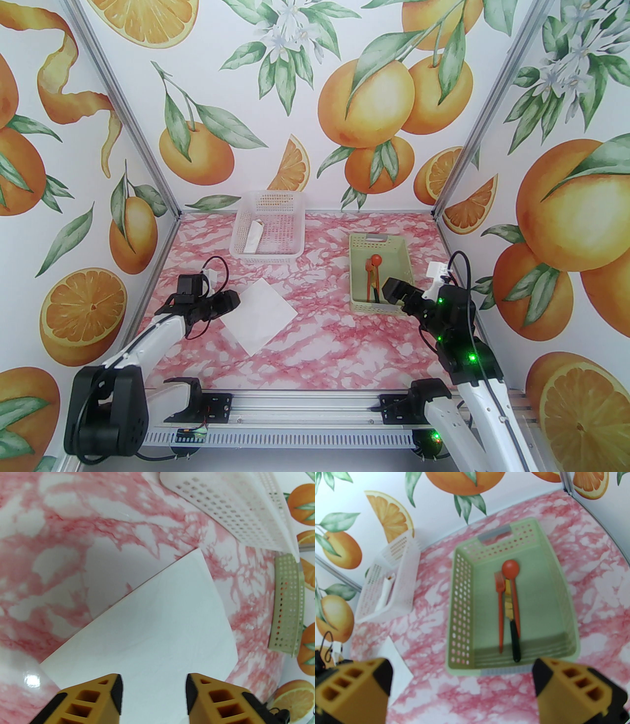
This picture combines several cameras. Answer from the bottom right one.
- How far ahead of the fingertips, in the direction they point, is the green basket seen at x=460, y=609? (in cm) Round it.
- 22 centimetres
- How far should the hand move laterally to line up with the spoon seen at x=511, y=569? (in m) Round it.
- Right 0.10 metres
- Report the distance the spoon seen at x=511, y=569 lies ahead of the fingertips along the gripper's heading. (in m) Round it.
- 0.28 metres
